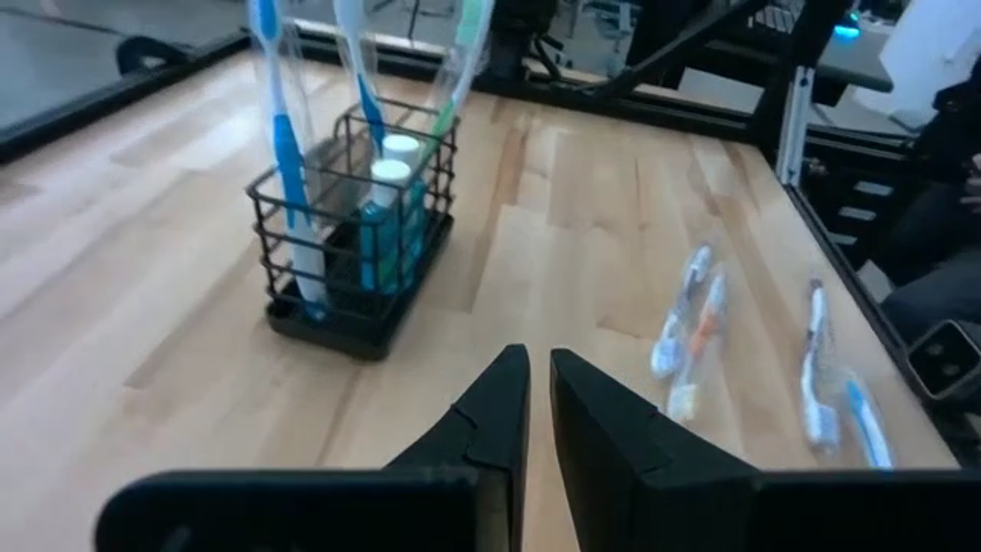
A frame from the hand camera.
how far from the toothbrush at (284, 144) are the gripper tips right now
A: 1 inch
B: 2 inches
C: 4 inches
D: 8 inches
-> D
